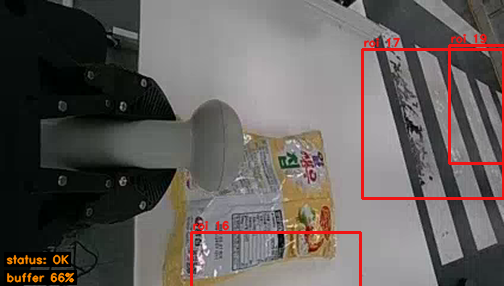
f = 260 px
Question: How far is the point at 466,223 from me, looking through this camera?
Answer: Around 7.9 feet.

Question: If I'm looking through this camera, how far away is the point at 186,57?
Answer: Estimated at 1.2 feet.

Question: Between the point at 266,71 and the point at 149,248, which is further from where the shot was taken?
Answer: The more distant is the point at 266,71.

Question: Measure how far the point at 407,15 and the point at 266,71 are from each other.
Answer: Straight line: 11.7 feet.

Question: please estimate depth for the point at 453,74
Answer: That's 11.4 feet.

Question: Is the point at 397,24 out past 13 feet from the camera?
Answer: Nope

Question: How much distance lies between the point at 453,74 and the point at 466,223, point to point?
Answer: Somewhere around 7.0 feet.

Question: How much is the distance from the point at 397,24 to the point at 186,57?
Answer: Roughly 10.7 feet in a straight line.

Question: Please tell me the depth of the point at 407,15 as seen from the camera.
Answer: The depth is 10.3 feet.

